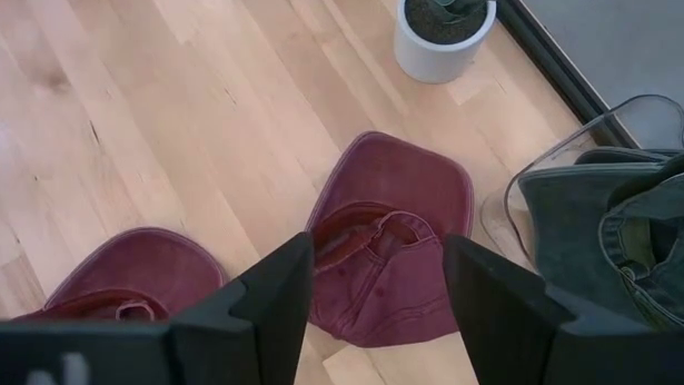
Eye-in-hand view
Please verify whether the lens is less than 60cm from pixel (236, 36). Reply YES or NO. YES
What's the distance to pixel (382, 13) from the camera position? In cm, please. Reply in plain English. The estimated depth of pixel (382, 13) from the camera is 43.4cm.
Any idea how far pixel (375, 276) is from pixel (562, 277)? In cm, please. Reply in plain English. The direct distance between pixel (375, 276) and pixel (562, 277) works out to 16.9cm.
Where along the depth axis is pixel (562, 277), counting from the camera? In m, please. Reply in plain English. The range from the camera to pixel (562, 277) is 0.310m.
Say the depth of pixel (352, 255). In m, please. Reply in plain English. The estimated depth of pixel (352, 255) from the camera is 0.368m.
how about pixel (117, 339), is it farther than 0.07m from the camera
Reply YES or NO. NO
